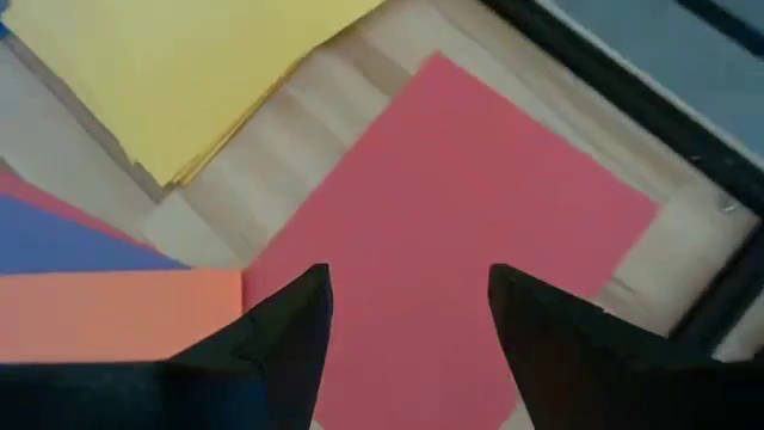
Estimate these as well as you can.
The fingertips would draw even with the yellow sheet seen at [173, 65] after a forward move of 282 mm.
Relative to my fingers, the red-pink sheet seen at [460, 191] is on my right.
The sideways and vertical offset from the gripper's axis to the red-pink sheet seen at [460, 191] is 56 mm right and 39 mm down.
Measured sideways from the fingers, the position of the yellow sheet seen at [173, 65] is 201 mm left.
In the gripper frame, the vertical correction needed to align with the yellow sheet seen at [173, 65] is 62 mm up.
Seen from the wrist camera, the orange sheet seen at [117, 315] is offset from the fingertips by 226 mm left.
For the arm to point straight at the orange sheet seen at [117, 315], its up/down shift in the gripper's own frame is 131 mm down.
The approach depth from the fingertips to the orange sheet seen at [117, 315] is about 169 mm.
